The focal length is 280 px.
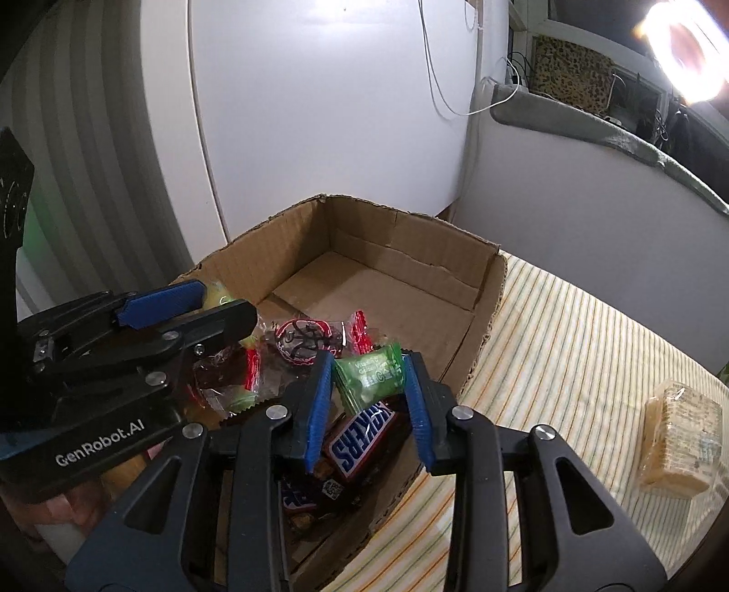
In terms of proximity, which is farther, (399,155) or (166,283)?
(399,155)

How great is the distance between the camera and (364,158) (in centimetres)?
33.1

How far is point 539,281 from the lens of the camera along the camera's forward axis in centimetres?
23.9

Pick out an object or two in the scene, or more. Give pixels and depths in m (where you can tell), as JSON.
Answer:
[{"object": "open cardboard box", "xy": [410, 246], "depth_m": 0.217}, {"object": "small green candy packet", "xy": [372, 376], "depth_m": 0.111}, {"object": "wrapped cracker pack", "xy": [679, 440]}, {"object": "striped cloth", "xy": [570, 342], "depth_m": 0.185}]

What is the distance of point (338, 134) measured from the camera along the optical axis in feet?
0.901

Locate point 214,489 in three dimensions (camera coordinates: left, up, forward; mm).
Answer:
(40, -53, 52)

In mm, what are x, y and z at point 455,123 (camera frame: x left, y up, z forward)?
(-185, 342, 491)

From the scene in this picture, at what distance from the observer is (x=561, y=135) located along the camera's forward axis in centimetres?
42.8

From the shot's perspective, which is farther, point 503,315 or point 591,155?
point 591,155

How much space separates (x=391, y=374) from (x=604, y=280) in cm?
72.6

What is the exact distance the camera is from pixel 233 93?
159 mm

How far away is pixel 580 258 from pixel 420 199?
441 millimetres

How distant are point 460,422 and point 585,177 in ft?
2.137

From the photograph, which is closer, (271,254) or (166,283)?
(271,254)

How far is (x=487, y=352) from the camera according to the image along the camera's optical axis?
186mm

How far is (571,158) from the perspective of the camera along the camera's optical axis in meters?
0.443

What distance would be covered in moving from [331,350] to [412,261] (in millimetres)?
105

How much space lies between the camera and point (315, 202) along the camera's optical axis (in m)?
0.232
